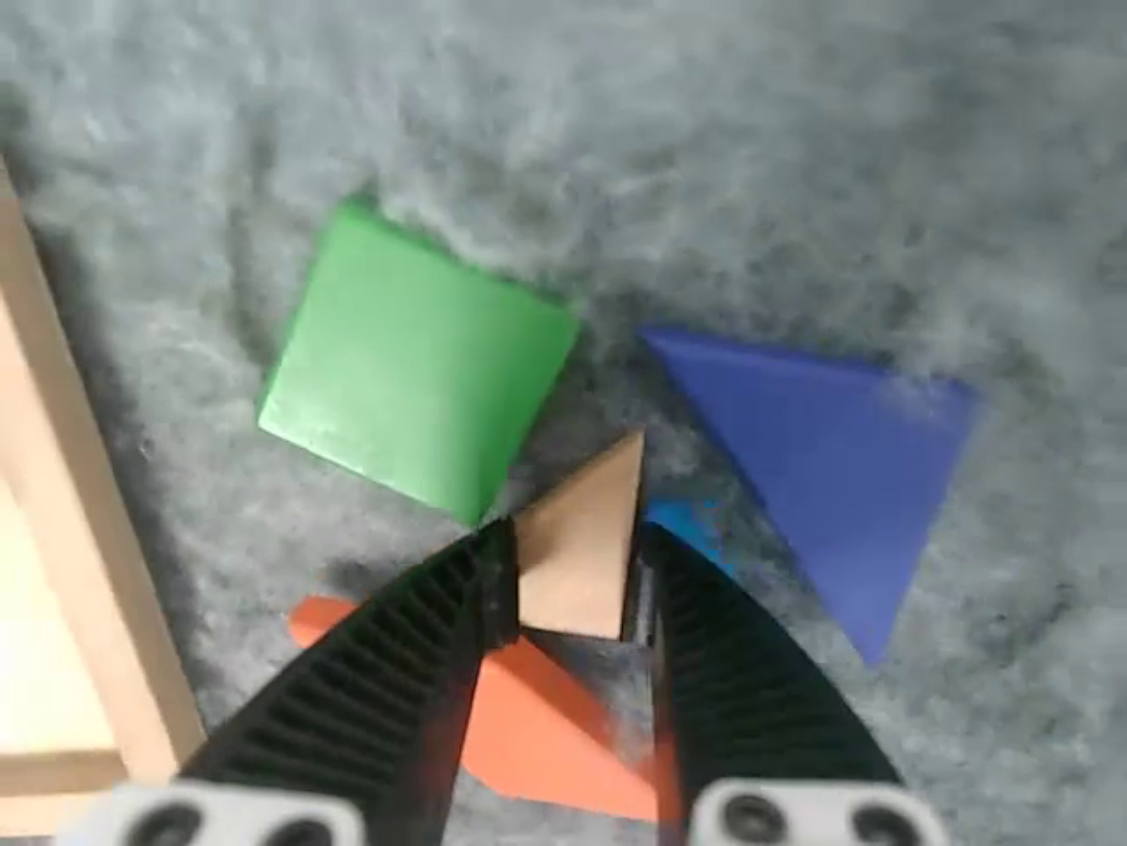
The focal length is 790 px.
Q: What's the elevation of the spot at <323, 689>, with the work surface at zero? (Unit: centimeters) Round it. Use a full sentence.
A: The spot at <323, 689> is 4 centimetres above the work surface.
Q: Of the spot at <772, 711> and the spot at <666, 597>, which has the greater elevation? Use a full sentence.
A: The one that's higher is the spot at <772, 711>.
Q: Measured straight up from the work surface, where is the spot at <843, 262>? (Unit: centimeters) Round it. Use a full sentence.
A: Measured up from the work surface, the spot at <843, 262> is at 0 centimetres.
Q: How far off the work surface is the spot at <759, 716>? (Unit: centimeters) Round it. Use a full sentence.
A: The spot at <759, 716> is 4 centimetres above the work surface.
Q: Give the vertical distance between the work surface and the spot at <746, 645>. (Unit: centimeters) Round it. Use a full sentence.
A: The spot at <746, 645> is 3 centimetres above the work surface.
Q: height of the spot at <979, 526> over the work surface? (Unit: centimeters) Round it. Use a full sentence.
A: Relative to the work surface, the height of the spot at <979, 526> is 0 centimetres.
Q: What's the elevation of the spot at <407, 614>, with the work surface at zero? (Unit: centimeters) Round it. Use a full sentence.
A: Measured up from the work surface, the spot at <407, 614> is at 3 centimetres.
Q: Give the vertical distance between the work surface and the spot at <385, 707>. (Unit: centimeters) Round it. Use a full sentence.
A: The spot at <385, 707> is 4 centimetres above the work surface.
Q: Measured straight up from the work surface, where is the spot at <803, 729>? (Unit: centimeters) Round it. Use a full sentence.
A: Relative to the work surface, the height of the spot at <803, 729> is 4 centimetres.
